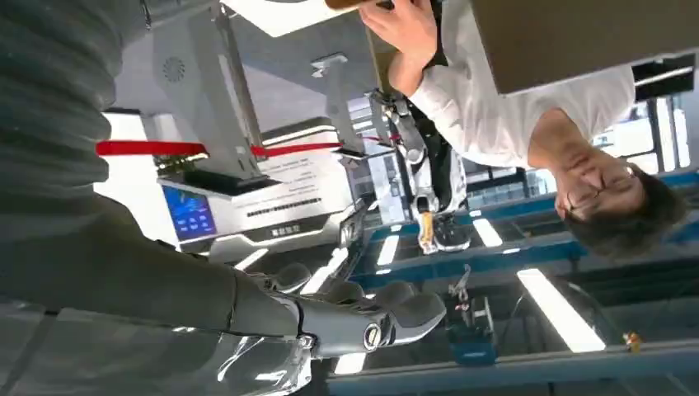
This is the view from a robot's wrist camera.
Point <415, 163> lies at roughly 191.7 centimetres from the camera.
